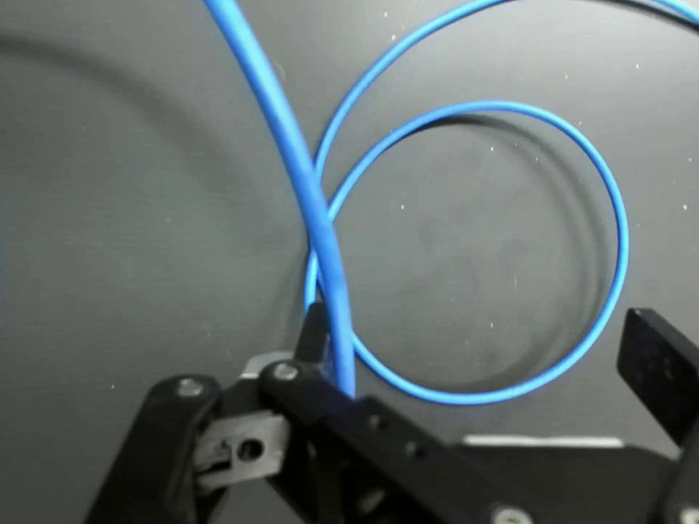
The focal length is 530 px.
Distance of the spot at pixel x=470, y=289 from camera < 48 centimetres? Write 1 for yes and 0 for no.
1
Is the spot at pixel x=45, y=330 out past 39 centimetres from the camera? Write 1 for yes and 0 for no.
0
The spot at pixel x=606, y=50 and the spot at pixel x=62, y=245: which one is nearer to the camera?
The spot at pixel x=62, y=245.
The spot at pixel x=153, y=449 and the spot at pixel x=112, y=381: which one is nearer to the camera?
The spot at pixel x=153, y=449.
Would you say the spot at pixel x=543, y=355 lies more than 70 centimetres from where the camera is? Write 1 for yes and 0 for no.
0
